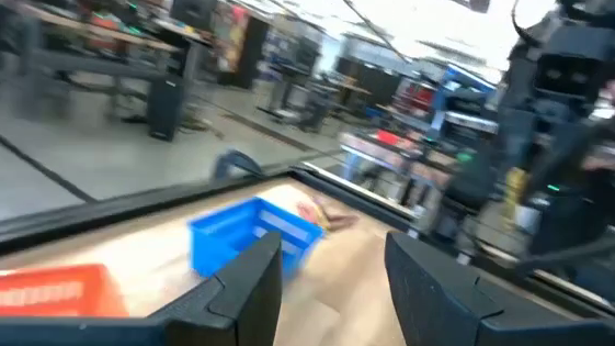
TCP approach offset of the blue basket at (228, 230)	12.3 in
sideways move to the blue basket at (228, 230)	Left: 4.4 in
remaining gripper advance to the orange basket at (71, 290)	4.9 in
lateral correction for the orange basket at (71, 290)	Left: 7.4 in
